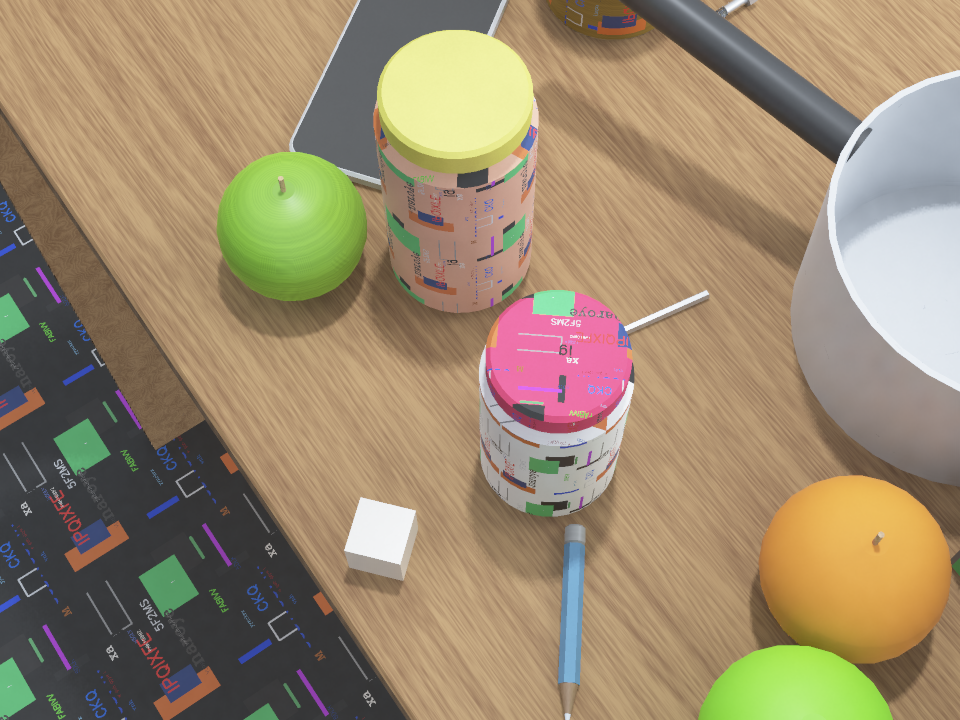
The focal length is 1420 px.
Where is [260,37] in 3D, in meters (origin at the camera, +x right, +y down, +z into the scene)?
(-0.119, -0.174, 0.768)

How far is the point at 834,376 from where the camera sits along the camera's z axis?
64.6 cm

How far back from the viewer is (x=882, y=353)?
593 millimetres

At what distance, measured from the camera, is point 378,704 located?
1.479 meters

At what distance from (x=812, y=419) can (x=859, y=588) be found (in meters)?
0.123

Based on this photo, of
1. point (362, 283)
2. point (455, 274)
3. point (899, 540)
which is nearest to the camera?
point (899, 540)

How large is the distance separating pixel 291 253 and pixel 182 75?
0.548ft

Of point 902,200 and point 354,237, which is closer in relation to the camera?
point 354,237

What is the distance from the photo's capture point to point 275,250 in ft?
2.125

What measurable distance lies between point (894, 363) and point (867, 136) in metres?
0.107

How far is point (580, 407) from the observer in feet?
1.813

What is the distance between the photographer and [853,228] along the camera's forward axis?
71.2 cm

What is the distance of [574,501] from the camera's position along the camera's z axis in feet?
2.075

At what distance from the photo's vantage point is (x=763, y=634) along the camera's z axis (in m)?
0.629

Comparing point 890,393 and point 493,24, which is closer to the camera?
point 890,393

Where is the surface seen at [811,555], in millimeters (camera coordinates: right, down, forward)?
(134, 79, 575)

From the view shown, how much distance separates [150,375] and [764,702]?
1.025 metres
